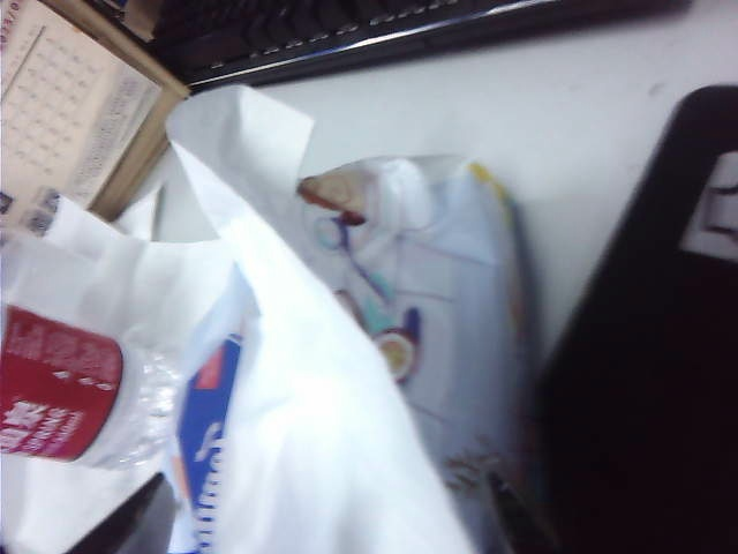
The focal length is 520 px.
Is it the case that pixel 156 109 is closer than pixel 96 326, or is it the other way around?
pixel 96 326

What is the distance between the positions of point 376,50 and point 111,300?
22.4 centimetres

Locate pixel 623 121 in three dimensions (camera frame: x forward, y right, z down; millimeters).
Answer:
(181, 85, -53)

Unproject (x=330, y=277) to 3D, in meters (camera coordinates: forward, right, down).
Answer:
(0.126, -0.011, 0.001)

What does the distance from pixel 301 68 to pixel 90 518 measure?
0.271m

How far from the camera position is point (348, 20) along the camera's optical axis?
0.833ft

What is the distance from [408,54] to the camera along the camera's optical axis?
26.8cm

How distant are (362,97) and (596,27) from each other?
0.123 meters

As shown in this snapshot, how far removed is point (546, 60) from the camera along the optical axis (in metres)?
0.214

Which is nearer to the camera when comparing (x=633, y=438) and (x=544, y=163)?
(x=633, y=438)

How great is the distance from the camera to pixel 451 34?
0.230 m

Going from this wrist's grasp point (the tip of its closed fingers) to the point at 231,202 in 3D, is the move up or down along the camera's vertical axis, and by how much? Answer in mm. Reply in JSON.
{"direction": "up", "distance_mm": 55}

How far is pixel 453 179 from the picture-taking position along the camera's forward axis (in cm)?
15.8

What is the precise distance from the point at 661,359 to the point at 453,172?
79 millimetres

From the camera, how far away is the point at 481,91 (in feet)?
0.754

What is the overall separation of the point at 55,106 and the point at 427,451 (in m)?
0.401

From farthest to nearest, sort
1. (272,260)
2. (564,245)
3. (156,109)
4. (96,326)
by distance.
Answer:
(156,109) > (96,326) > (564,245) > (272,260)

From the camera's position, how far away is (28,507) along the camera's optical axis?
0.319m

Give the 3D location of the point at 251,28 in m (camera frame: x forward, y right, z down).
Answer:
(0.316, -0.074, -0.148)

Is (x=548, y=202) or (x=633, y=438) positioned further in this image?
(x=548, y=202)

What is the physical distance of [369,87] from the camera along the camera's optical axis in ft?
0.933

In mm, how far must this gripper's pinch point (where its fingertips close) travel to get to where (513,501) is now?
33

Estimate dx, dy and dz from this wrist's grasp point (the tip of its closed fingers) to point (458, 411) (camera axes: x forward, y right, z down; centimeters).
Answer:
(2.1, 2.7, -0.7)

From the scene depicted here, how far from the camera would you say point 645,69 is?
0.604ft

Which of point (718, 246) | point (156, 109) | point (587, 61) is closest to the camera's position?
point (718, 246)

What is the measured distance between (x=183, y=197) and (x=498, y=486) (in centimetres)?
34.0

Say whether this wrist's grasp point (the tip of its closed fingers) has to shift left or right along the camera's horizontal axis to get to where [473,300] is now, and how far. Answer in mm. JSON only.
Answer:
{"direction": "right", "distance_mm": 34}
